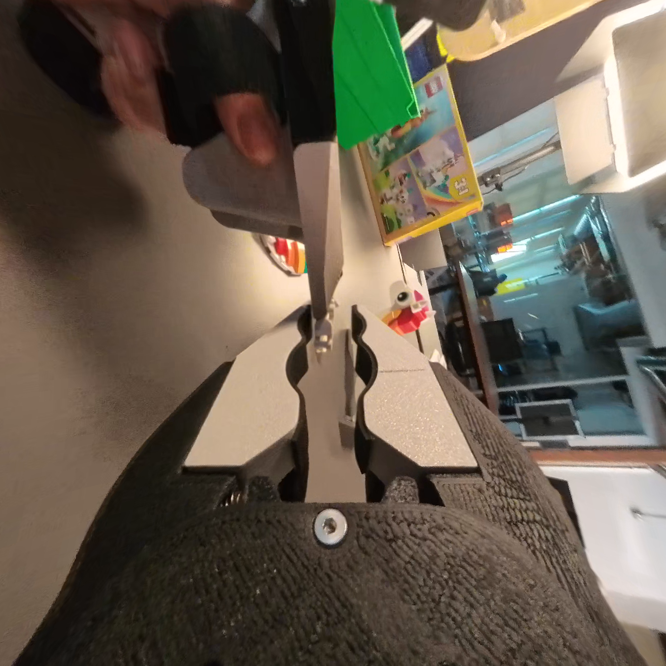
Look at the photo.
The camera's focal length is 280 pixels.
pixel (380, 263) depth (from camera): 41 cm
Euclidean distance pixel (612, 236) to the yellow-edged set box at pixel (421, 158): 516 cm
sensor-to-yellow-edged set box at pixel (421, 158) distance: 40 cm
